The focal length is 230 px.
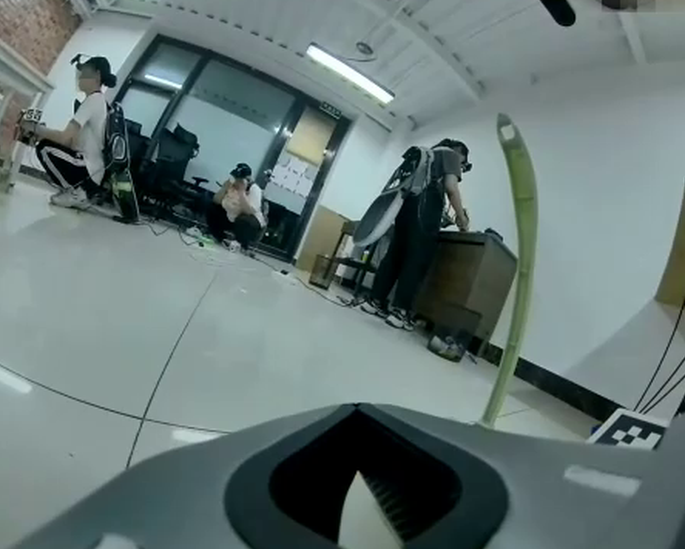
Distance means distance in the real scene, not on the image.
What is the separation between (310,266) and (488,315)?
2402 mm

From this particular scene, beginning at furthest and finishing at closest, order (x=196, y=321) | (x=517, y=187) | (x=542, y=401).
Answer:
(x=542, y=401)
(x=196, y=321)
(x=517, y=187)

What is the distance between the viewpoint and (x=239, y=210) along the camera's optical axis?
228.6 centimetres

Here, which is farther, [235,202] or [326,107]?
[326,107]

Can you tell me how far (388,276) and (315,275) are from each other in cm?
66.9

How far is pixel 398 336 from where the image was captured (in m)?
1.138

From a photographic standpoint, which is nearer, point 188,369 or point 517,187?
point 517,187

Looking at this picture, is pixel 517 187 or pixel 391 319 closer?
pixel 517 187

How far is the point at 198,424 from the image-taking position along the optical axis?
0.653 ft

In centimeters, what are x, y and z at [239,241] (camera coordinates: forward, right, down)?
(238.4, -109.5, -36.5)

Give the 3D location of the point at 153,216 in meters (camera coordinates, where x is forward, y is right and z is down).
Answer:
(2.329, -2.239, -0.724)

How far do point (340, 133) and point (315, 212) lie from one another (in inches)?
56.56

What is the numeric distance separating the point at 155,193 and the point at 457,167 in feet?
9.730

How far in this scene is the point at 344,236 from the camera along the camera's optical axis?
3119 millimetres

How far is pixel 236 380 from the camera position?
315 mm

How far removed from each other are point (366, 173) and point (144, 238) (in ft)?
10.165

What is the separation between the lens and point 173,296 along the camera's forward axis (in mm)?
514

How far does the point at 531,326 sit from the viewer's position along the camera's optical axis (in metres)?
1.217

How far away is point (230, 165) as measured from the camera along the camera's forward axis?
9.803 ft

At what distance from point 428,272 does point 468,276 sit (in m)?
0.328

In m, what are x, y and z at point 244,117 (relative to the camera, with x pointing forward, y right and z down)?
(2.941, -1.414, -2.287)

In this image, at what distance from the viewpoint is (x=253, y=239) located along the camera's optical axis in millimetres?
2487

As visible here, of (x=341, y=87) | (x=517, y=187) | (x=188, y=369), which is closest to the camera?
(x=517, y=187)
